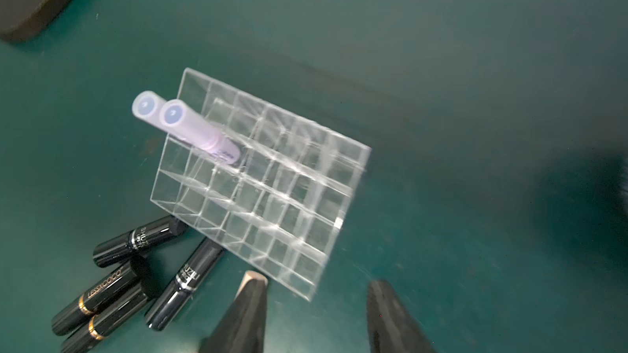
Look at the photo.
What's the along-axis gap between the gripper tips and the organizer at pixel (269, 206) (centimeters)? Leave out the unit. 12.0
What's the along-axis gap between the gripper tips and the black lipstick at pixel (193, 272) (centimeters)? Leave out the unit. 8.5
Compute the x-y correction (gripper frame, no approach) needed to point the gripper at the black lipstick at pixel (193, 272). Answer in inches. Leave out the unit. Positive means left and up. [3.8, -3.7]
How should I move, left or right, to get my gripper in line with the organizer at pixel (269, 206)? left
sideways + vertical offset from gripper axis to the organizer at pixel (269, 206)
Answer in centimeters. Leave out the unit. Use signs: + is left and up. [3.7, -6.0]
